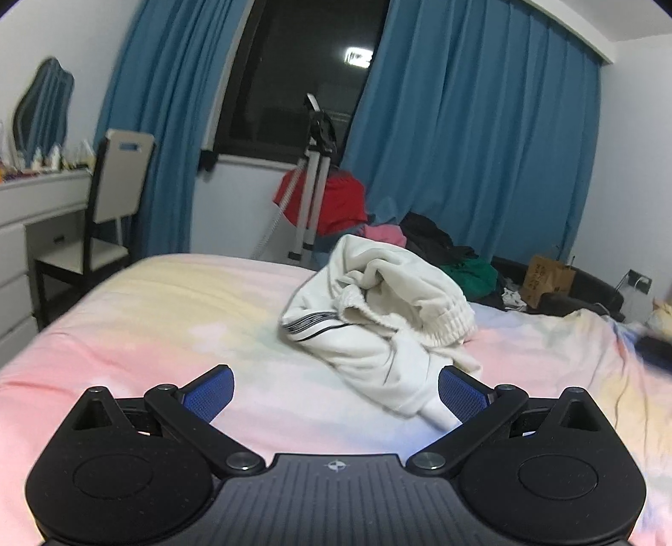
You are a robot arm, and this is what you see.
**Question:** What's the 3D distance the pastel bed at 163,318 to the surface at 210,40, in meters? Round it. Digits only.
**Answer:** 1.8

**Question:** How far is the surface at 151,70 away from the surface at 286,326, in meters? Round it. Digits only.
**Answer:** 2.0

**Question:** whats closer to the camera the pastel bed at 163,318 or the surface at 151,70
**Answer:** pastel bed at 163,318

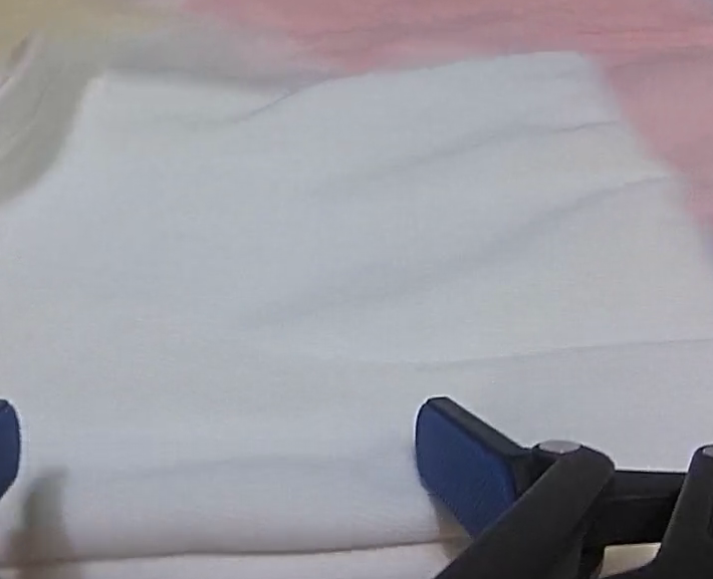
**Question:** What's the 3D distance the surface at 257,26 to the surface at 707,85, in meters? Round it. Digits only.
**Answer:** 0.3

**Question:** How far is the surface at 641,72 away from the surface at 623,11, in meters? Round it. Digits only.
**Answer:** 0.1

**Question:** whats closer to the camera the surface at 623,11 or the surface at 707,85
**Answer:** surface at 707,85

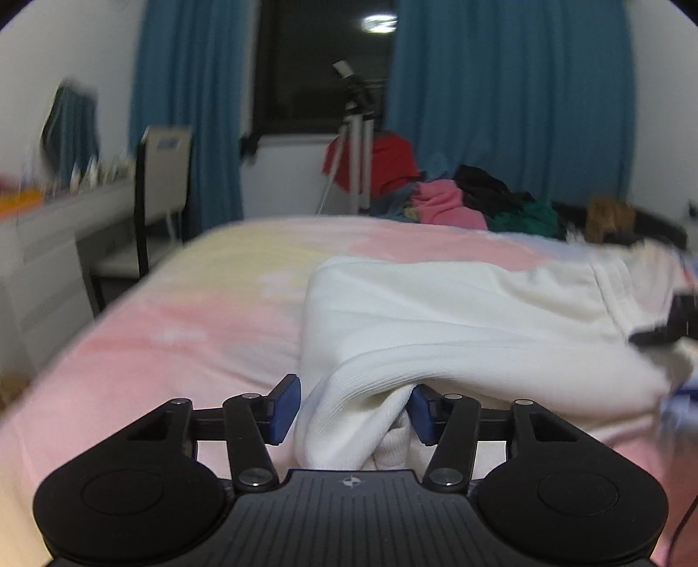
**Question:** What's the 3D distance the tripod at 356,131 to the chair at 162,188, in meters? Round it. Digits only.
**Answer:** 0.8

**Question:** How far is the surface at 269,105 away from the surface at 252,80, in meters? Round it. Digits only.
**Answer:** 0.2

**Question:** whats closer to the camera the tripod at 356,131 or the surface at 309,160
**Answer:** tripod at 356,131

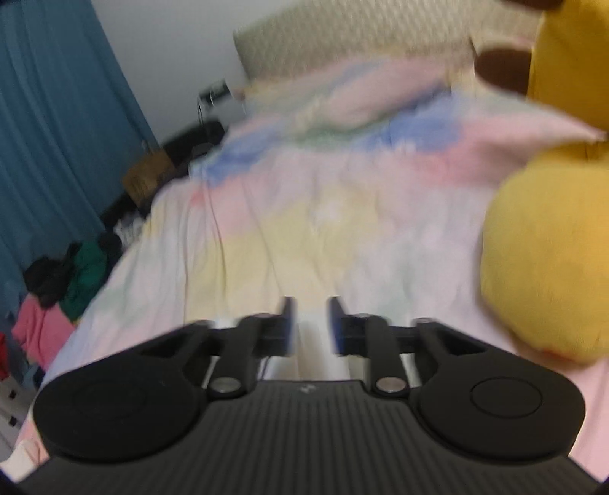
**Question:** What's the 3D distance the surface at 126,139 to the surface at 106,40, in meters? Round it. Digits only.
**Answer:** 0.7

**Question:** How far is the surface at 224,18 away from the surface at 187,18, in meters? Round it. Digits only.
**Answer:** 0.2

